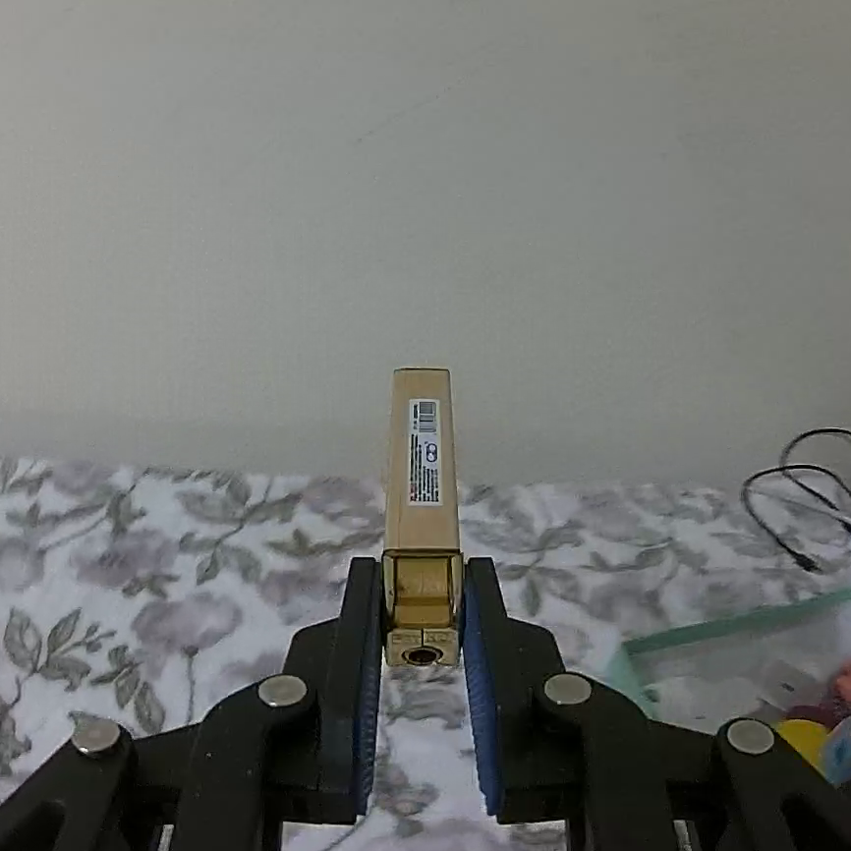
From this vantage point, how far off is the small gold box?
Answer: 5 inches, roughly.
